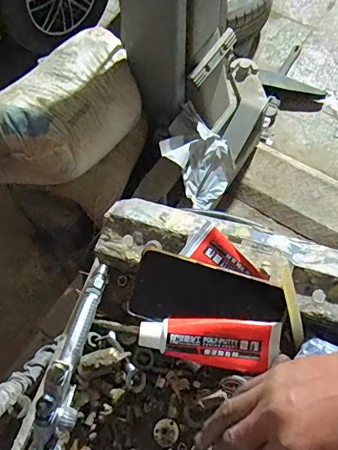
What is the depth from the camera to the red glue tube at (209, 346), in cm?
43.9
